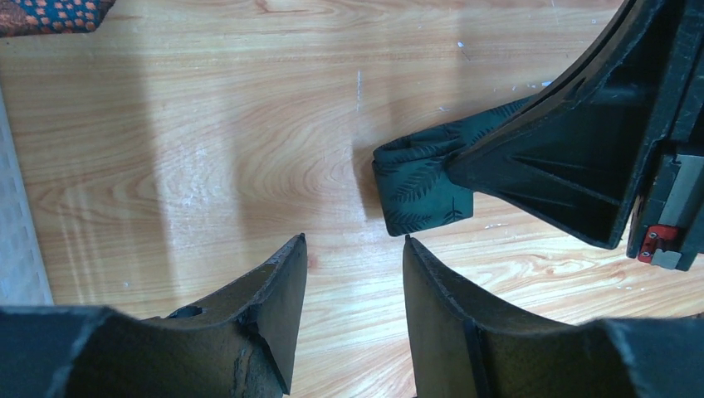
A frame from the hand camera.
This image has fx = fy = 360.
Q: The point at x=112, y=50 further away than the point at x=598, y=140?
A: yes
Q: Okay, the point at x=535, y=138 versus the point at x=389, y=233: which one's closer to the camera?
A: the point at x=535, y=138
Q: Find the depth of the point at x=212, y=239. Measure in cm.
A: 19.8 cm
